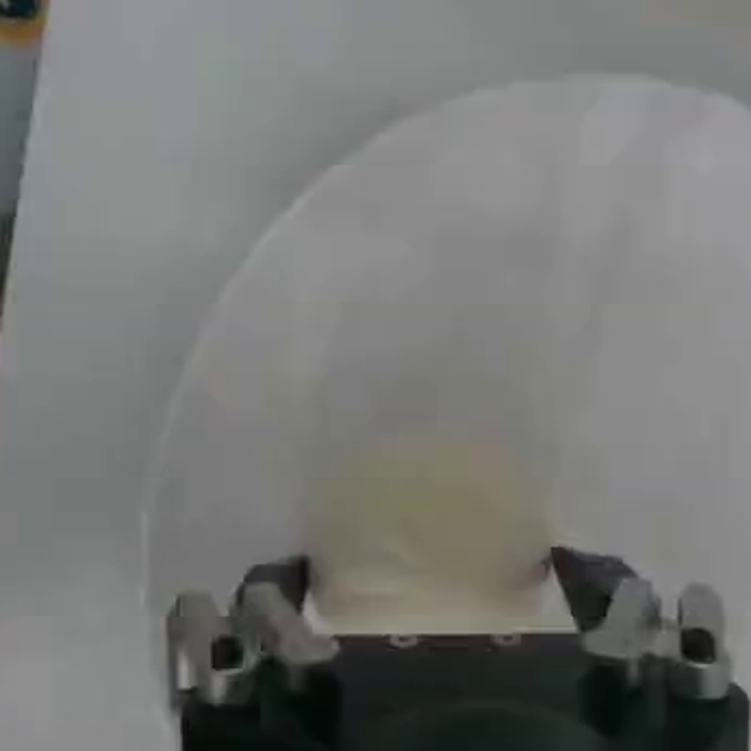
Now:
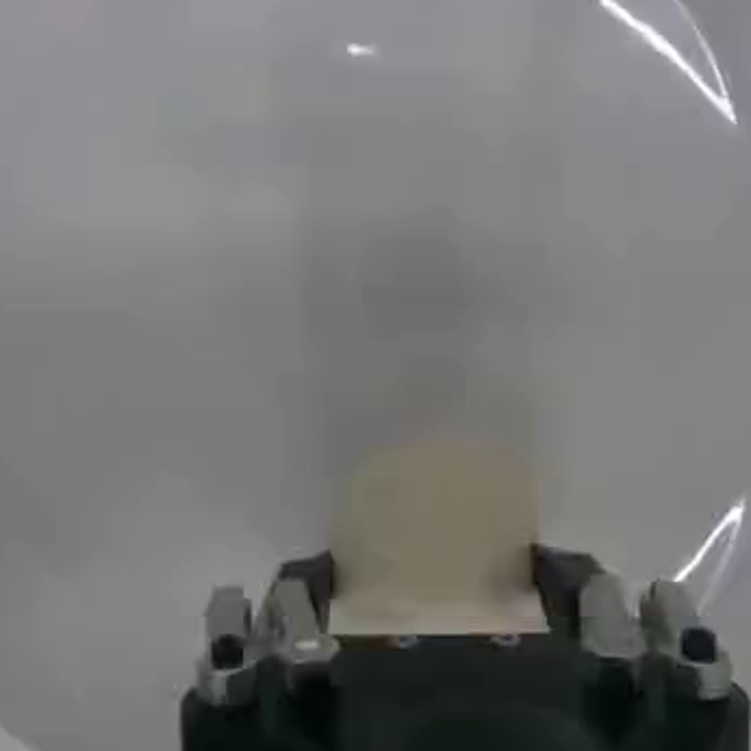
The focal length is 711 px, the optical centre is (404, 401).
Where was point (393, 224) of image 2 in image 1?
[658, 468]
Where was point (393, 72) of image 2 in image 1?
[684, 333]
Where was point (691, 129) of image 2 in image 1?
out of view
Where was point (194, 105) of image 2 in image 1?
[513, 338]
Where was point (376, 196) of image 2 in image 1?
[648, 441]
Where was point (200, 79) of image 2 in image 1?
[523, 316]
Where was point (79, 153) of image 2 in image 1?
[411, 367]
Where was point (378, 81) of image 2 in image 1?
[670, 339]
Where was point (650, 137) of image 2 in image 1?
out of view
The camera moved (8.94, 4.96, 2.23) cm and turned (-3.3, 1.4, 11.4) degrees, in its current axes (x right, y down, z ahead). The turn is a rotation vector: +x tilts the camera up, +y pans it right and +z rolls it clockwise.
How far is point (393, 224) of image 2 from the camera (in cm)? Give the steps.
Same point in image 1: (658, 468)
Lens distortion: small
Without the rotation = (658, 468) rotated by (3.3, -1.4, -11.4) degrees = (642, 378)
Disparity in x = 642 − 393 = 249 px
Pixels from centre = 642 − 404 = 238 px
Depth = (focal length × move right − pixels from centre × move ahead) ÷ disparity = (711 × 8.94 − 238 × 2.23) ÷ 249 = (6356.34 − 530.74) ÷ 249 = 5825.6 ÷ 249 = 23.4 cm
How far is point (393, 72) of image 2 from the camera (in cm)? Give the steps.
Same point in image 1: (684, 333)
Lens distortion: small
Without the rotation = (684, 333) rotated by (3.3, -1.4, -11.4) degrees = (644, 240)
Disparity in x = 644 − 393 = 251 px
Pixels from centre = 644 − 404 = 240 px
Depth = (focal length × move right − pixels from centre × move ahead) ÷ disparity = (711 × 8.94 − 240 × 2.23) ÷ 251 = (6356.34 − 535.2) ÷ 251 = 5821.14 ÷ 251 = 23.2 cm
